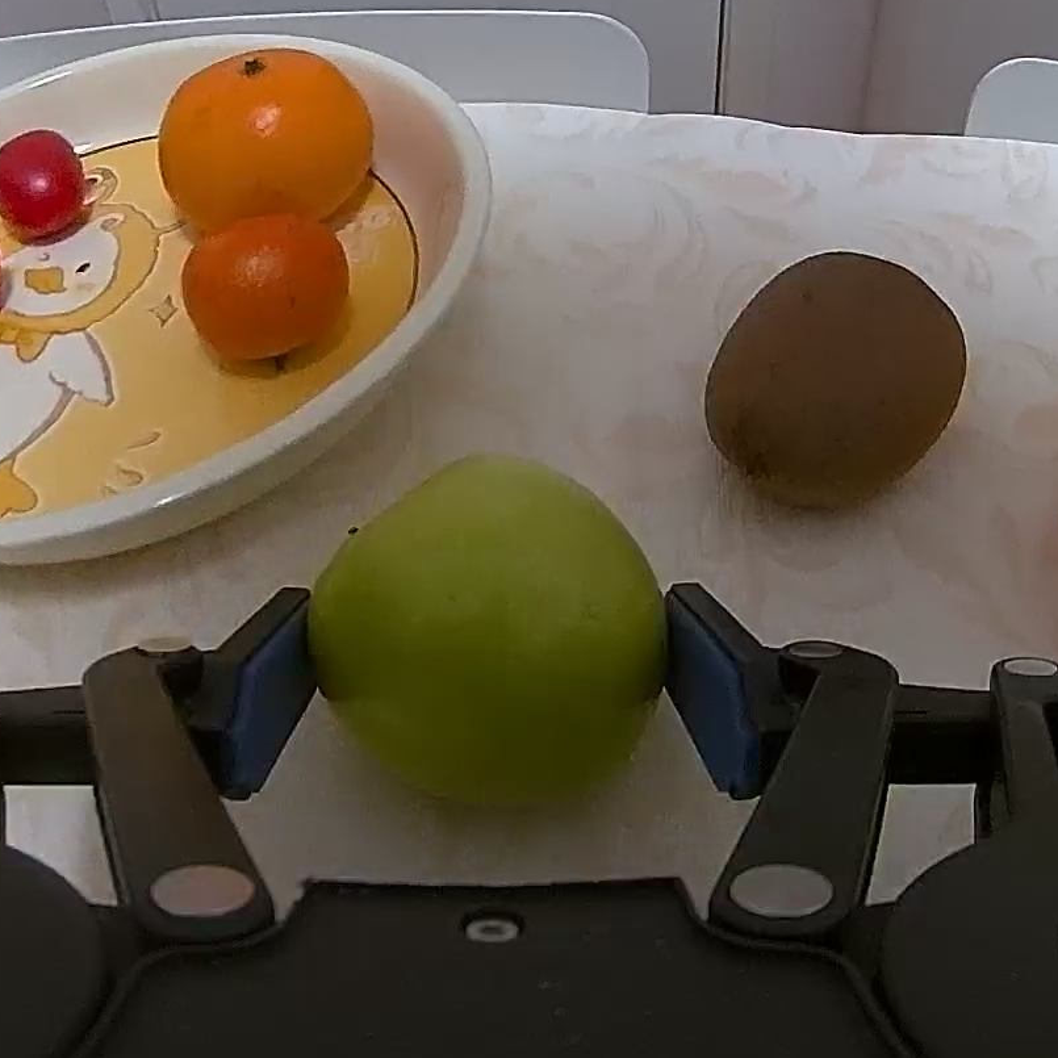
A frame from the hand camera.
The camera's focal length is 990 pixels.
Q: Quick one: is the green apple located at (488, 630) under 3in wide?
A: yes
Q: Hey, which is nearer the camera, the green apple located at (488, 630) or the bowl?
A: green apple
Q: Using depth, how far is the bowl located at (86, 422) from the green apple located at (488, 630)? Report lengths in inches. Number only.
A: 5.3
